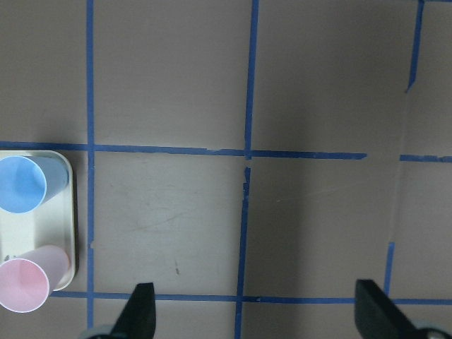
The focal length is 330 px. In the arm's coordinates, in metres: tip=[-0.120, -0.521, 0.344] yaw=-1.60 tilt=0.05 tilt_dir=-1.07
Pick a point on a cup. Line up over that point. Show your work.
Cup: pixel (30, 275)
Where the gripper would land: (228, 188)
Gap right in the image ≈ -0.291 m
Gap up in the image ≈ -0.114 m
Image right, in the arm's axes = (cos(yaw), sin(yaw)) = (cos(-1.60), sin(-1.60)) = (-0.029, -1.000)
Image up, in the arm's axes = (-sin(yaw), cos(yaw)) = (1.000, -0.029)
Move = gap right × image right + gap up × image up = -0.291 × (-0.029, -1.000) + (-0.114) × (1.000, -0.029) = (-0.106, 0.294) m
New position = tip + move = (-0.120, -0.521) + (-0.106, 0.294) = (-0.226, -0.227) m
Length of the move = √((-0.106)² + 0.294²) = 0.313 m
Lined up to begin with (within 0.02 m)? 0.313 ≥ 0.02, so no
